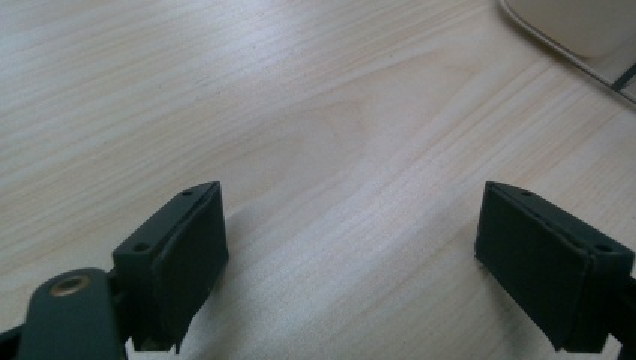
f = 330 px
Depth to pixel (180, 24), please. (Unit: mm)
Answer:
165 millimetres
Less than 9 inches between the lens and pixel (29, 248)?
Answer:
yes
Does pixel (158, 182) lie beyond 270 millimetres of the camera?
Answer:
no
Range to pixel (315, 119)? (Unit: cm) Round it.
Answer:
14 centimetres
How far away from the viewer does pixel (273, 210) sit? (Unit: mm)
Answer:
122 millimetres
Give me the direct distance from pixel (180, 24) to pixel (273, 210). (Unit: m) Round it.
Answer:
0.11 metres
